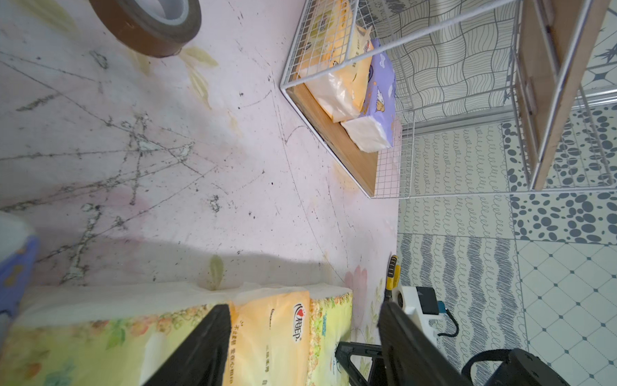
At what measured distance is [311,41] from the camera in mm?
269

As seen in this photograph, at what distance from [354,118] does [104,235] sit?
27.2 cm

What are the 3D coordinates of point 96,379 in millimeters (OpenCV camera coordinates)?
(-83, 69, 91)

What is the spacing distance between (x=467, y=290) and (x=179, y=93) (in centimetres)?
72.0

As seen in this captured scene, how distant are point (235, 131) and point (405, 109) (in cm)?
67.0

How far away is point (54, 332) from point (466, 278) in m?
0.736

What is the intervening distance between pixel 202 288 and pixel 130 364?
0.270 ft

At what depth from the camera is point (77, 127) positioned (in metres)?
0.124

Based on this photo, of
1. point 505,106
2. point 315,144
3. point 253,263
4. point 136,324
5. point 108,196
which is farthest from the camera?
point 505,106

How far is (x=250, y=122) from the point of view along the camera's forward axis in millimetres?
226

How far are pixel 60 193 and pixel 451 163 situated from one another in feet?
2.733

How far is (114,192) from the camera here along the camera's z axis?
137mm

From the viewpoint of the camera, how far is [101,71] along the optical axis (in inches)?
5.24

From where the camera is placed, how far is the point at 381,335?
10.1 cm

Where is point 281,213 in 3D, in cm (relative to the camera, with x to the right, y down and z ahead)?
(-3.1, 2.1, 26.0)

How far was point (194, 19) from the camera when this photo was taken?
0.503 ft

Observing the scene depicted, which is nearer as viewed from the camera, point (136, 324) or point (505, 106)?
point (136, 324)

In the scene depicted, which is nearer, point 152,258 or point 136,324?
point 136,324

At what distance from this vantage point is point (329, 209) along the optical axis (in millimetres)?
351

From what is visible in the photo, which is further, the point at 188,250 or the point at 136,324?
the point at 188,250

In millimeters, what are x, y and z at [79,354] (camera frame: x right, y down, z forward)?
(-88, 58, 88)

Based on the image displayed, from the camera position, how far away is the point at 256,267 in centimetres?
22.8

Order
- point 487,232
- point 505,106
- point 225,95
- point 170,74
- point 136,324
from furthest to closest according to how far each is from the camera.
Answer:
1. point 505,106
2. point 487,232
3. point 225,95
4. point 170,74
5. point 136,324
